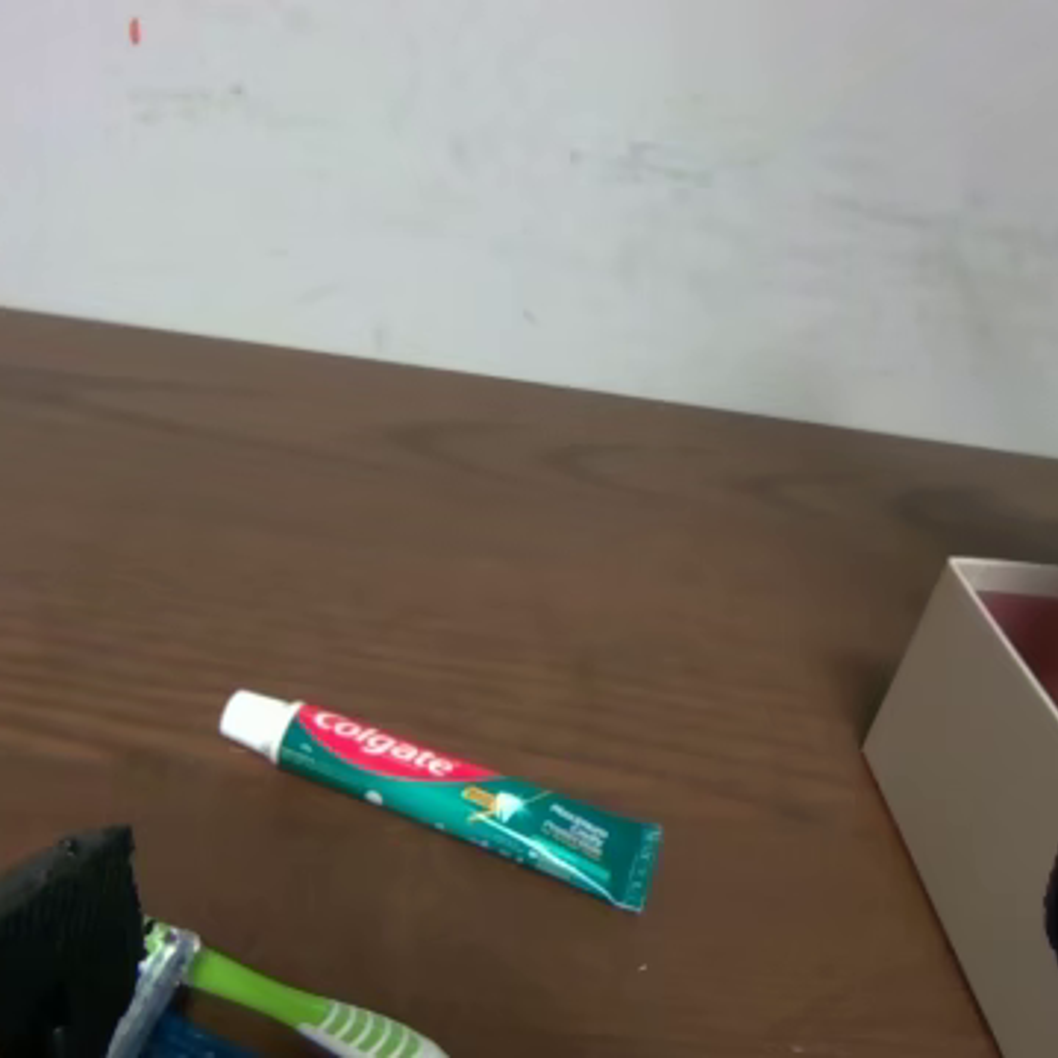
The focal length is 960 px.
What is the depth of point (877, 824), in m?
0.338
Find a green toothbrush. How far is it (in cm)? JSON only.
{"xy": [227, 983], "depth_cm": 24.2}
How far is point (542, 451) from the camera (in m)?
0.537
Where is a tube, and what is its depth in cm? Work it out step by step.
Position in the image: (586, 847)
Edge pixels: (221, 720), (651, 870)
Size in pixels = √((651 − 221)² + (870 − 720)²) = 455 px
Physical size ≈ 14.6 cm
Distance = focal length × physical size ÷ size in pixels = 960 × 14.6 ÷ 455 = 30.8 cm
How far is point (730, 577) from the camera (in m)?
0.460
